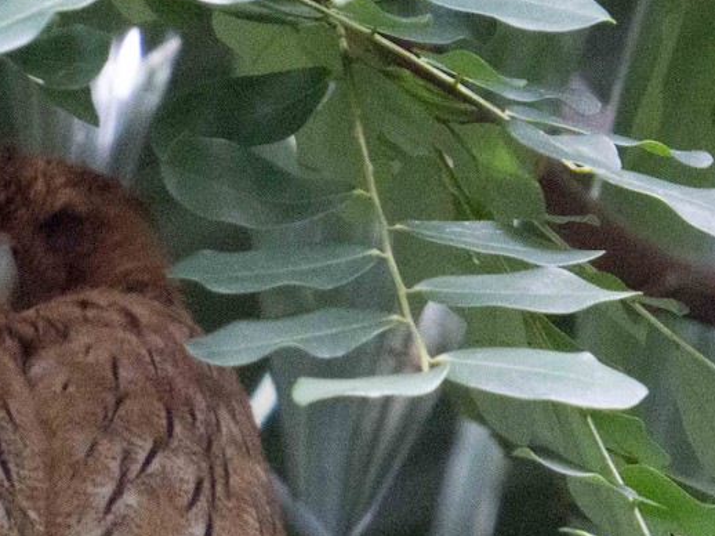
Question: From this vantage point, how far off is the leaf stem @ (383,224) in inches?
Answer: 32.6

